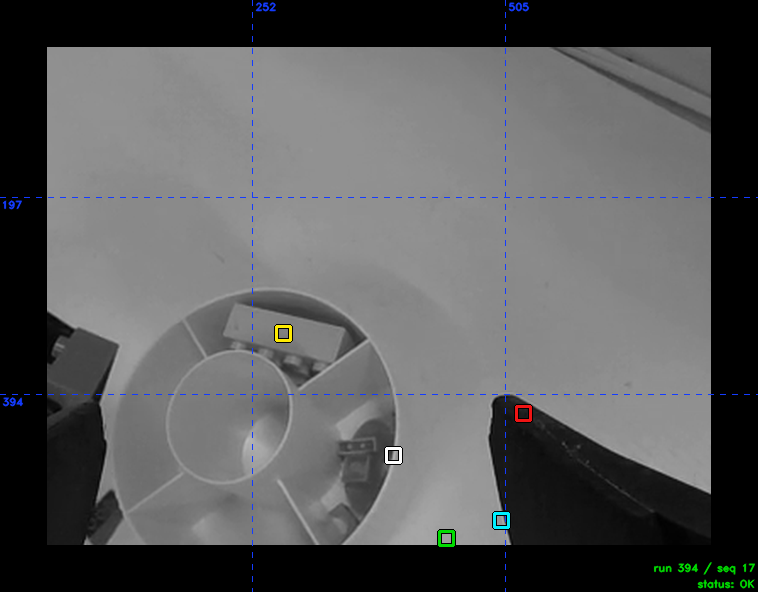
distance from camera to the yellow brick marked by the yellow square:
338 millimeters.
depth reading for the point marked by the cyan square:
369 millimeters.
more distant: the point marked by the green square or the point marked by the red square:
The point marked by the green square.
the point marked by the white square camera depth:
300 millimeters.
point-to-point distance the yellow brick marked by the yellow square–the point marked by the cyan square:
159 millimeters.
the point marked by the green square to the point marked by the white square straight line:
99 millimeters.
